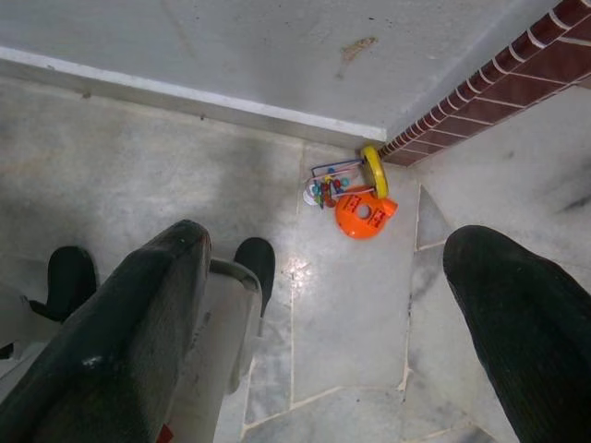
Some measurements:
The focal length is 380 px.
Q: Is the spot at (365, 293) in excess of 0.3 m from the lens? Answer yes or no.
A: Yes
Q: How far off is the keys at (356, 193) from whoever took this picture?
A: Seen from the camera, the keys at (356, 193) lies at a depth of 62.6 cm.
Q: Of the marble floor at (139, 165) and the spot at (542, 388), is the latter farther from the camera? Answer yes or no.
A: No
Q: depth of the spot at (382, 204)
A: The camera is separated from the spot at (382, 204) by 62.8 cm.
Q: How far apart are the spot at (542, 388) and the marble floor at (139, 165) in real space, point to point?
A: From the spot at (542, 388) to the marble floor at (139, 165) it is 66.1 cm.
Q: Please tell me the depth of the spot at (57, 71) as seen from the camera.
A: In this image, the depth of the spot at (57, 71) is roughly 55.4 cm.
